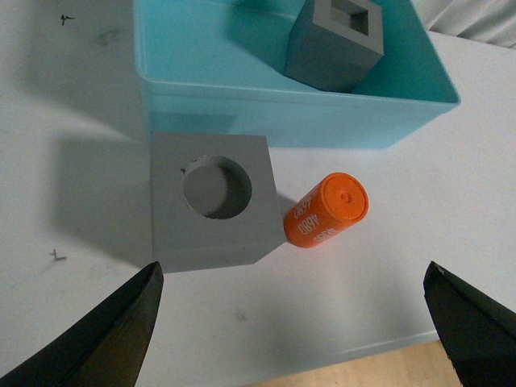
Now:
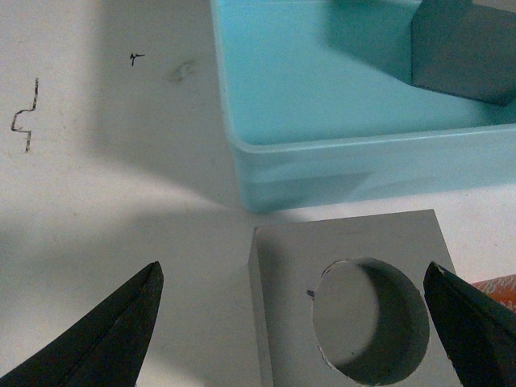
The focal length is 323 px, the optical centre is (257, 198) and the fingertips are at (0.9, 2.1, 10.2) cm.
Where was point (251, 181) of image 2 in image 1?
[153, 110]
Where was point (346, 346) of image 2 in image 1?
[204, 205]
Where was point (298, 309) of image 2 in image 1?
[173, 178]
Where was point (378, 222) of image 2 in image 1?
[230, 138]
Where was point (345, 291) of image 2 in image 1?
[207, 179]
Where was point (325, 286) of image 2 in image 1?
[195, 174]
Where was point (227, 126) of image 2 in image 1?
[136, 64]
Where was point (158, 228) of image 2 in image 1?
[79, 149]
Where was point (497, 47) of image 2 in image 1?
[328, 54]
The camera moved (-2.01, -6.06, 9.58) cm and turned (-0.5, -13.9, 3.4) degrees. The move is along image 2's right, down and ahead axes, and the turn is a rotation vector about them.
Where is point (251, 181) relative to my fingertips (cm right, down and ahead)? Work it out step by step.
Match in image 1: (153, 110)
Lens distortion: small
Corrected for the turn = (153, 110) rotated by (0.5, 13.9, -3.4) degrees = (230, 115)
Shift in y = 115 - 181 = -66 px
Pixels from centre = 115 - 198 = -83 px
Depth = (focal length × move down - pixels from centre × move ahead) / shift = (323 × (-6.06) - (-83) × 9.58) / (-66) = (-1957.38 - (-795.14)) / (-66) = -1162.24 / (-66) = 17.6 cm
Right of the camera = (x - centre x) × depth / focal length = (251 - 257) × 17.6 / 323 = -0.3 cm
Down from the camera = (y - centre y) × depth / focal length = (181 - 198) × 17.6 / 323 = -0.9 cm
Offset = (right, down, depth) - fingertips = (-0.3, -0.9, 17.6) - (0.9, 2.1, 10.2) = (-1.2, -3.0, 7.4) cm
Would the fingertips close on that exact spot? no
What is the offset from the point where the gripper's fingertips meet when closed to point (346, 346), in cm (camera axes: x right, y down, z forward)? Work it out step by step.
Match in image 1: (204, 205)
Lens distortion: small
Corrected for the turn = (204, 205) rotated by (0.5, 13.9, -3.4) degrees = (283, 203)
Shift in y = 203 - 346 = -143 px
Pixels from centre = 203 - 198 = 5 px
Depth = (focal length × move down - pixels from centre × move ahead) / shift = (323 × (-6.06) - 5 × 9.58) / (-143) = (-1957.38 - 47.9) / (-143) = -2005.28 / (-143) = 14.0 cm
Right of the camera = (x - centre x) × depth / focal length = (346 - 257) × 14.0 / 323 = 3.9 cm
Down from the camera = (y - centre y) × depth / focal length = (346 - 198) × 14.0 / 323 = 6.4 cm
Offset = (right, down, depth) - fingertips = (3.9, 6.4, 14.0) - (0.9, 2.1, 10.2) = (3.0, 4.3, 3.8) cm
Would the fingertips close on that exact spot? no
